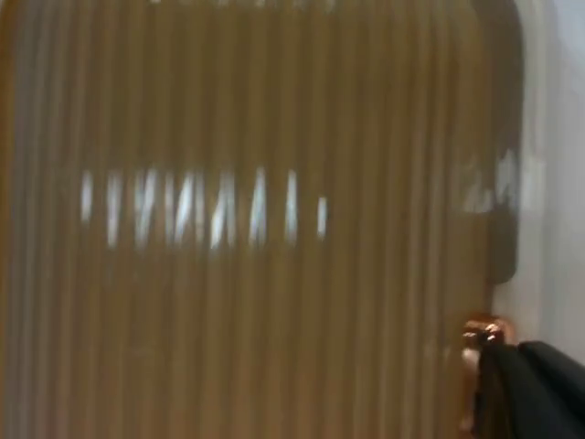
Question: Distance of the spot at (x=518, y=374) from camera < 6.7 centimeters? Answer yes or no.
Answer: No.

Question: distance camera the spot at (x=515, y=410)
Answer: About 11.6 centimeters.

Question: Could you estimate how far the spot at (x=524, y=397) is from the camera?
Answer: About 11.7 centimeters.

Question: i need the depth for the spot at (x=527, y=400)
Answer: About 11.6 centimeters.

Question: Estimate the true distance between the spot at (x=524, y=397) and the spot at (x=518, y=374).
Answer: About 0.8 centimeters.

